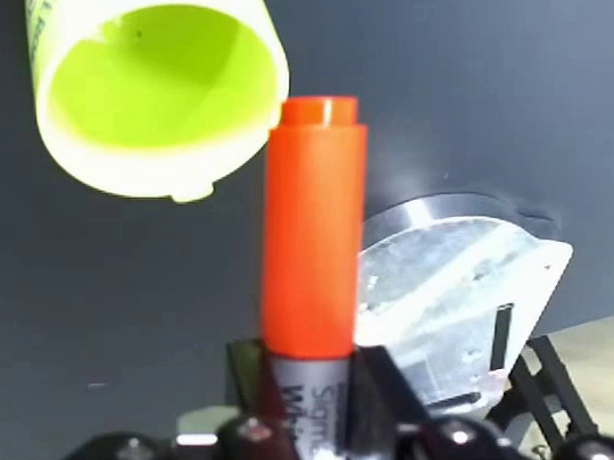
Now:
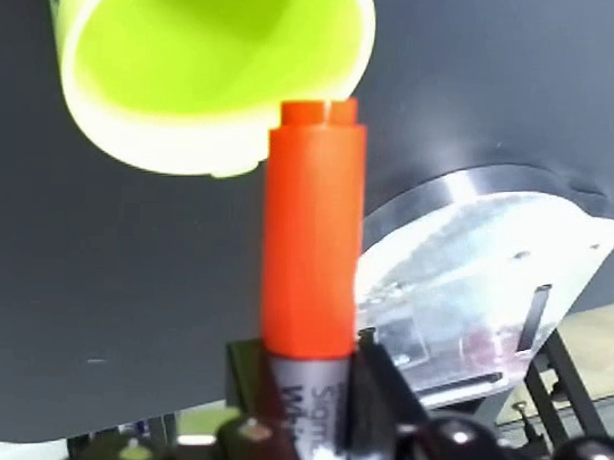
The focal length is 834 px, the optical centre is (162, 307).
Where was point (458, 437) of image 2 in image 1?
on the gripper
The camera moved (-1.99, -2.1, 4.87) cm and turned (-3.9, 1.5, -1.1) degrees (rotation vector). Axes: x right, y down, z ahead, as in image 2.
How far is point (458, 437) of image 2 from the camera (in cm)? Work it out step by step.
Match in image 1: it moves with the camera, so can't triangulate
Depth by eye: about 12.7 cm
